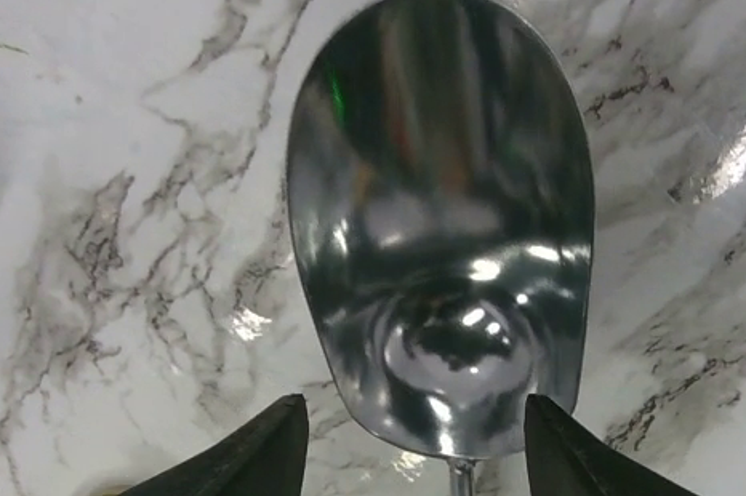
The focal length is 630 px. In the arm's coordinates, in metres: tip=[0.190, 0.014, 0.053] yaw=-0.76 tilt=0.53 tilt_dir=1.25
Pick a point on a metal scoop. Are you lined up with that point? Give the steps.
Metal scoop: at (441, 170)
Where the gripper would land: (428, 383)
Gap right in the image ~ 0.003 m
Gap up in the image ~ 0.053 m
Image right, in the arm's axes = (cos(yaw), sin(yaw)) = (cos(-0.76), sin(-0.76)) = (0.725, -0.689)
Image up, in the arm's axes = (-sin(yaw), cos(yaw)) = (0.689, 0.725)
Move = gap right * image right + gap up * image up = 0.003 * (0.725, -0.689) + 0.053 * (0.689, 0.725) = (0.039, 0.036) m
Goal = tip + move = (0.190, 0.014) + (0.039, 0.036) = (0.229, 0.050) m
Length of the move = sqrt(0.039**2 + 0.036**2) = 0.053 m
Lined up (within 0.02 m)? 0.053 >= 0.02, so no
